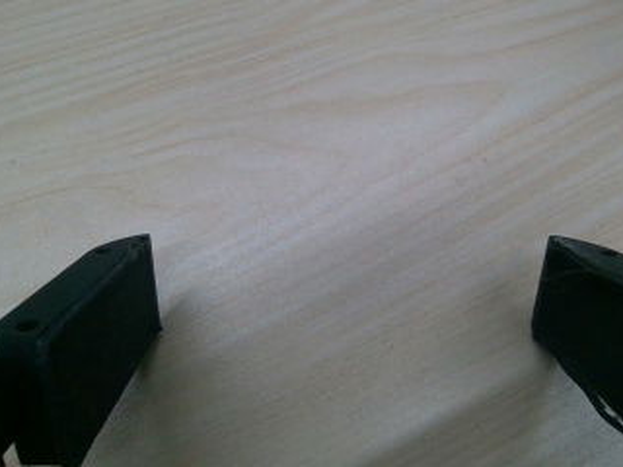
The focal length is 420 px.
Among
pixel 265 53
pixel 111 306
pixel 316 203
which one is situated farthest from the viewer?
pixel 265 53

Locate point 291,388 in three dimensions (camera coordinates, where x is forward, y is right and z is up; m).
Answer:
(0.095, -0.005, -0.035)

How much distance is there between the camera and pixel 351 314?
0.102 m

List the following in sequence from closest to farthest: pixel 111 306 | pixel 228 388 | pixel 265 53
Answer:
1. pixel 111 306
2. pixel 228 388
3. pixel 265 53

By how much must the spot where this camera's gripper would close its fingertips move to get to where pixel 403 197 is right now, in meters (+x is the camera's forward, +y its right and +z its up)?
(0.003, 0.017, 0.017)

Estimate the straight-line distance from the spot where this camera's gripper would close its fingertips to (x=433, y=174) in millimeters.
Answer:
36

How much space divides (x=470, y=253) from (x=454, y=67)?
6.7 cm

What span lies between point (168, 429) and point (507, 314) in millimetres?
82

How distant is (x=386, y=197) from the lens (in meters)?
0.117

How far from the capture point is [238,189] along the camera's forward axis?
0.118 m

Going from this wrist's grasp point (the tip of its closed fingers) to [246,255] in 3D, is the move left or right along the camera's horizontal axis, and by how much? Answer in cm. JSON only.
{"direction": "left", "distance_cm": 2.5}

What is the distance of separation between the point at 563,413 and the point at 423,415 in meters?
0.031

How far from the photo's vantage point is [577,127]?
12.7 centimetres

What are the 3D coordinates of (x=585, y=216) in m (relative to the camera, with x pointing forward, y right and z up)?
(0.114, 0.074, 0.004)

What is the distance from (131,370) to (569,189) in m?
0.119

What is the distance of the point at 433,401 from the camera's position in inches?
3.68

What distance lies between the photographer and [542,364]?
0.318 feet

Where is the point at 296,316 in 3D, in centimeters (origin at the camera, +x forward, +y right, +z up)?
(10.2, -0.4, -2.0)

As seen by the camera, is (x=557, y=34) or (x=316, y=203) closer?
(x=316, y=203)

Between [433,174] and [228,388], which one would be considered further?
[433,174]

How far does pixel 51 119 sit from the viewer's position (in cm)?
13.0

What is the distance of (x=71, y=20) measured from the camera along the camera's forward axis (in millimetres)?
151

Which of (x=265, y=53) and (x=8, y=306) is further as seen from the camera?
(x=265, y=53)

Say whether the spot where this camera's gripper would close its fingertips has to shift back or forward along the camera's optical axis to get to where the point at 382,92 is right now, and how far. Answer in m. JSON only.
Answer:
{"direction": "forward", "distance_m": 0.020}

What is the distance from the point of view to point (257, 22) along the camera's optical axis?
0.490ft

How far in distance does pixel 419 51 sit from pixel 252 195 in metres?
0.078

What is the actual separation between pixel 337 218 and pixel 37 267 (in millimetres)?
79
